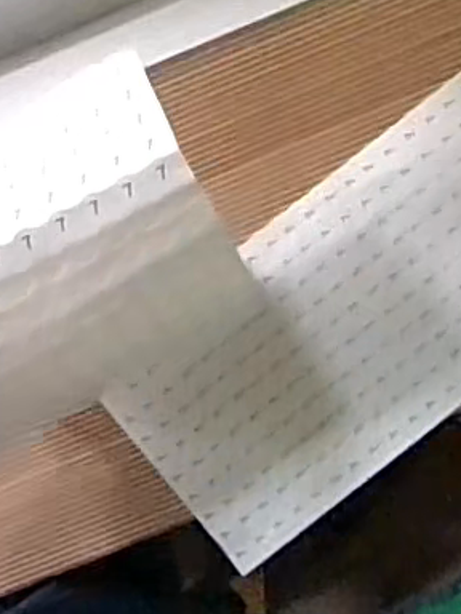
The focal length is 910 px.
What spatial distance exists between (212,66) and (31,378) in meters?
0.17

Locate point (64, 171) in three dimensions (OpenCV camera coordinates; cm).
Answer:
(-5.3, -4.3, 28.9)

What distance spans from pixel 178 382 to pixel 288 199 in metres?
0.10

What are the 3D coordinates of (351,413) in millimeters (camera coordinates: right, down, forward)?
(57, 50, 437)

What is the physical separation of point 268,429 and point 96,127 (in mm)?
199

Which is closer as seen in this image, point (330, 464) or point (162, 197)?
point (162, 197)

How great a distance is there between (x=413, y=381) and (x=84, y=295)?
0.643 ft

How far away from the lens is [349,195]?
1.375 feet

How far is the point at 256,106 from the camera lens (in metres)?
0.41

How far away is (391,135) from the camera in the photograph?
41.2cm

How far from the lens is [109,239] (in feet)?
0.94

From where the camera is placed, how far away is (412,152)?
413 millimetres

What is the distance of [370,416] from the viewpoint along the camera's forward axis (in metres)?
0.44

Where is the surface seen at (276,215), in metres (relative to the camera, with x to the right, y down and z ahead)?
(0.021, -0.043, 0.422)

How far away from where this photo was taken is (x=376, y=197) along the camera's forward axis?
0.42 metres

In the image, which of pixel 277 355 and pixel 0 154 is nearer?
pixel 0 154

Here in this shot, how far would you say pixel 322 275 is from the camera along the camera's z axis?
428mm

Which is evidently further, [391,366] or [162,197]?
[391,366]

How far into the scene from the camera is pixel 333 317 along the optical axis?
431 millimetres

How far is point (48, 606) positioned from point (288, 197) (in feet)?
0.76

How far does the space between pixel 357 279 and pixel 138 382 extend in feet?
0.38
